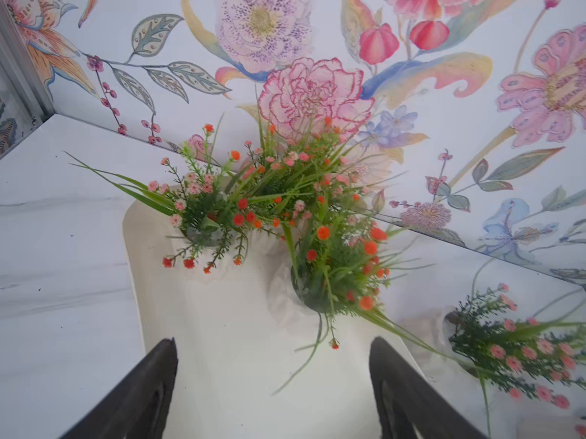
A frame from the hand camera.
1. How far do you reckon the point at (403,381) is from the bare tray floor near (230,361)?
10.4 inches.
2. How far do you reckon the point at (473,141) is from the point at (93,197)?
21.5 inches.
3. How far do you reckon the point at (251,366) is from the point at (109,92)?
17.2 inches.
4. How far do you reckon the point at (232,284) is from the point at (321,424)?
7.3 inches.
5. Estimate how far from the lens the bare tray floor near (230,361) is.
11.4 inches.
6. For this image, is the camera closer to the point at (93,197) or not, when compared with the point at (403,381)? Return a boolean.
False
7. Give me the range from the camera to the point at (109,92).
14.5 inches.
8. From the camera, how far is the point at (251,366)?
11.6 inches.
